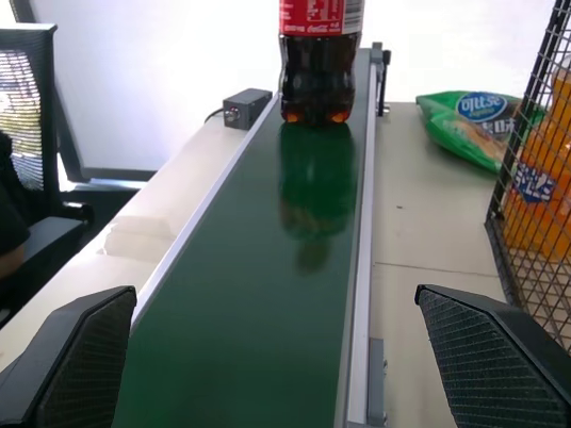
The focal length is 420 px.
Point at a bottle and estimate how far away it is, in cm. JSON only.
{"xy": [320, 36], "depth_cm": 30.1}
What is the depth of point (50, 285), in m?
0.313
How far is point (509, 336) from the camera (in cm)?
7.0
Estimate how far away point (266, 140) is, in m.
0.313
